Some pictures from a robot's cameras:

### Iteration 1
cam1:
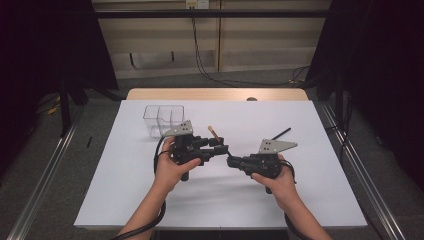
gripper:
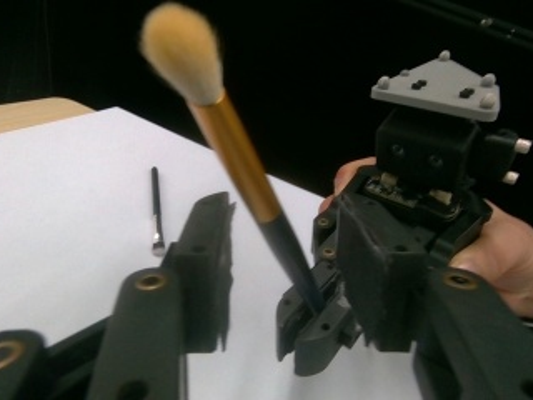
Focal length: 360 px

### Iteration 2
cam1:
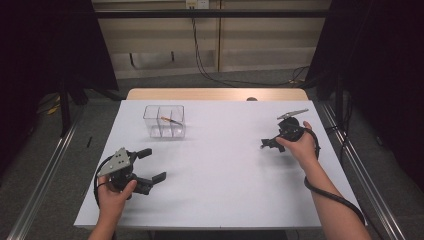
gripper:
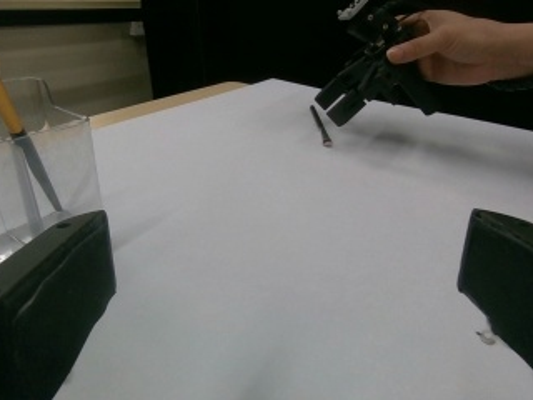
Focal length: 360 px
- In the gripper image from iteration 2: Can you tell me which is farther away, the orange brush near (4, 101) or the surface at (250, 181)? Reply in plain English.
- I'd go with the surface at (250, 181).
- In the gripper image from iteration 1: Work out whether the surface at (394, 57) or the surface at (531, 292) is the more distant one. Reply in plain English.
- My answer is the surface at (394, 57).
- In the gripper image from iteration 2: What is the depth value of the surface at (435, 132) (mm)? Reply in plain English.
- Approximately 510 mm.
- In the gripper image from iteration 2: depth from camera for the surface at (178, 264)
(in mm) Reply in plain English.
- About 238 mm.
